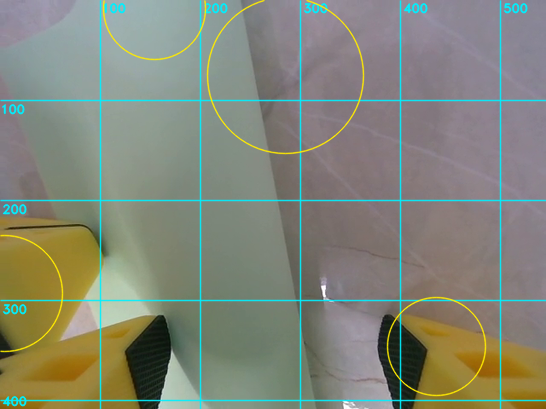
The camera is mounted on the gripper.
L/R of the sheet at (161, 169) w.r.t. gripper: left
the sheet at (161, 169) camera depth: 9.6 cm
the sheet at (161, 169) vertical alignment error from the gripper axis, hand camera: up: 3.9 cm
